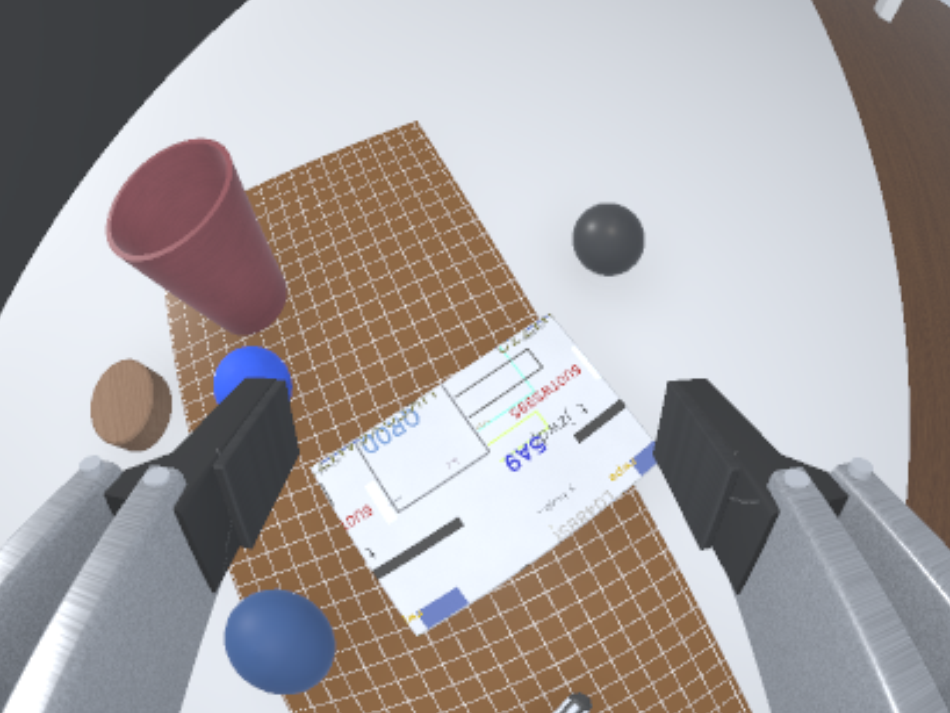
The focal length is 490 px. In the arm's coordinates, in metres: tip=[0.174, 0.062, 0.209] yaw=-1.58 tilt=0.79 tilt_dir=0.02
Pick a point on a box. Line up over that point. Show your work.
Box: pixel (484, 472)
Where the gripper would land if it went straight down: (481, 480)
Offset right in the picture: about 0.001 m
Offset up in the picture: about 0.003 m
Picture right, in the arm's axes = (cos(yaw), sin(yaw)) = (cos(-1.58), sin(-1.58)) = (-0.009, -1.000)
Picture up, in the arm's axes = (-sin(yaw), cos(yaw)) = (1.000, -0.009)
Move = offset right * picture right + offset up * picture up = 0.001 * (-0.009, -1.000) + 0.003 * (1.000, -0.009) = (0.003, -0.001) m
Goal = tip + move = (0.174, 0.062) + (0.003, -0.001) = (0.177, 0.061) m
Length of the move = sqrt(0.003^2 + (-0.001)^2) = 0.003 m
Lined up already (within 0.02 m)? 0.003 < 0.02, so yes
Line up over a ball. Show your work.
Ball: pixel (279, 642)
Where the gripper would land if it went straight down: (481, 480)
Offset right in the picture: about -0.082 m
Offset up in the picture: about -0.078 m
Picture right, in the arm's axes = (cos(yaw), sin(yaw)) = (cos(-1.58), sin(-1.58)) = (-0.009, -1.000)
Picture up, in the arm's axes = (-sin(yaw), cos(yaw)) = (1.000, -0.009)
Move = offset right * picture right + offset up * picture up = -0.082 * (-0.009, -1.000) + (-0.078) * (1.000, -0.009) = (-0.077, 0.083) m
Goal = tip + move = (0.174, 0.062) + (-0.077, 0.083) = (0.097, 0.145) m
Length of the move = sqrt((-0.077)^2 + 0.083^2) = 0.113 m
Lined up already (within 0.02 m)? 0.113 >= 0.02, so no
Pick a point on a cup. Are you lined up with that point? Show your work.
Cup: pixel (212, 254)
Where the gripper would land if it went straight down: (481, 480)
Offset right in the picture: about -0.120 m
Offset up in the picture: about 0.084 m
Picture right, in the arm's axes = (cos(yaw), sin(yaw)) = (cos(-1.58), sin(-1.58)) = (-0.009, -1.000)
Picture up, in the arm's axes = (-sin(yaw), cos(yaw)) = (1.000, -0.009)
Move = offset right * picture right + offset up * picture up = -0.120 * (-0.009, -1.000) + 0.084 * (1.000, -0.009) = (0.085, 0.119) m
Goal = tip + move = (0.174, 0.062) + (0.085, 0.119) = (0.259, 0.181) m
Length of the move = sqrt(0.085^2 + 0.119^2) = 0.146 m
Lined up (within 0.02 m)? 0.146 >= 0.02, so no
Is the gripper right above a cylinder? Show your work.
Cylinder: pixel (131, 407)
Where the gripper would land if it went straight down: (481, 480)
Offset right in the picture: about -0.204 m
Offset up in the picture: about 0.026 m
Picture right, in the arm's axes = (cos(yaw), sin(yaw)) = (cos(-1.58), sin(-1.58)) = (-0.009, -1.000)
Picture up, in the arm's axes = (-sin(yaw), cos(yaw)) = (1.000, -0.009)
Move = offset right * picture right + offset up * picture up = -0.204 * (-0.009, -1.000) + 0.026 * (1.000, -0.009) = (0.028, 0.204) m
Goal = tip + move = (0.174, 0.062) + (0.028, 0.204) = (0.202, 0.266) m
Length of the move = sqrt(0.028^2 + 0.204^2) = 0.206 m
Lined up (within 0.02 m)? 0.206 >= 0.02, so no
